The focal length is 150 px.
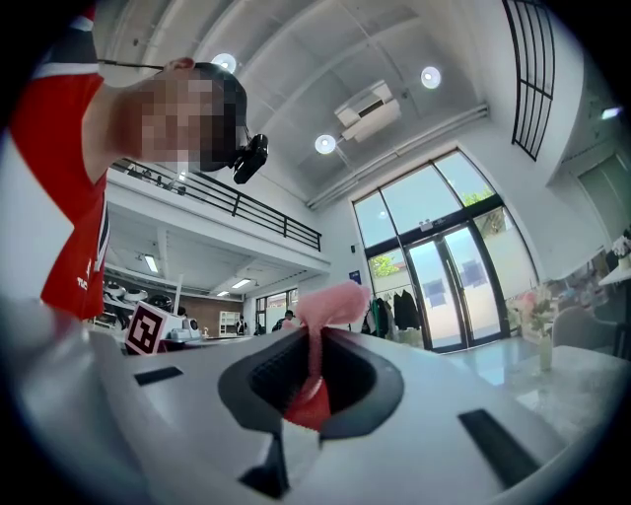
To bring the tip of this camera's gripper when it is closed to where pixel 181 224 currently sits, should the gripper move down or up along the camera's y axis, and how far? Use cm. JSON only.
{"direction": "up", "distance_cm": 48.4}

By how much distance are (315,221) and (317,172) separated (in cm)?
173.3

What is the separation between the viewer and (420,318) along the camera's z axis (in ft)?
7.959

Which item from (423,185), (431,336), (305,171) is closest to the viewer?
(431,336)

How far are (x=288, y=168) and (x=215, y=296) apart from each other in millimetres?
5724

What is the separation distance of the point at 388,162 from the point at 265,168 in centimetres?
341.9

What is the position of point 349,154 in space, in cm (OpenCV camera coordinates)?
(94.5, -304.7, 401.3)

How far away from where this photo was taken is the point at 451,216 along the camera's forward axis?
2423 mm

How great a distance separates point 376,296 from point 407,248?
128.7cm

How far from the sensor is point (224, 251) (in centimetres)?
280.9

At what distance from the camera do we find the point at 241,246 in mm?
2393

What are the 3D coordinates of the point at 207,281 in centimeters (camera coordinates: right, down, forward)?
(-383.8, 97.4, 437.1)

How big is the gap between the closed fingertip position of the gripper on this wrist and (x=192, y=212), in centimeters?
270.6

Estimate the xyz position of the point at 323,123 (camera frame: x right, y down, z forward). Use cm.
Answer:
(13.8, -350.0, 324.6)

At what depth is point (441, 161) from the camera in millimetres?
2782

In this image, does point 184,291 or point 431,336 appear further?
point 184,291

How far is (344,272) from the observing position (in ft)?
11.851

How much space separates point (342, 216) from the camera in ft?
13.558

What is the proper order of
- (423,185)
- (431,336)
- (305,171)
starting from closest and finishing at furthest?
(431,336), (423,185), (305,171)

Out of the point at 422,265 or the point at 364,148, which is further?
the point at 364,148

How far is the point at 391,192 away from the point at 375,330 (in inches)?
133.54

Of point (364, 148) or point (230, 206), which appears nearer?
point (230, 206)

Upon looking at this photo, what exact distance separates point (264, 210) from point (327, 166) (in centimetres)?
269.6

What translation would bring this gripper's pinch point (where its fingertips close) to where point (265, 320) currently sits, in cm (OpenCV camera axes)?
(-210.1, 260.0, 531.3)

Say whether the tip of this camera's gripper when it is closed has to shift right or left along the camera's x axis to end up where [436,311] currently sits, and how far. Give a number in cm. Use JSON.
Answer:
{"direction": "right", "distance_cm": 227.5}

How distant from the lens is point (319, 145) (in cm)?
308.6

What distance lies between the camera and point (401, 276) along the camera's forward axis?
9.629 feet
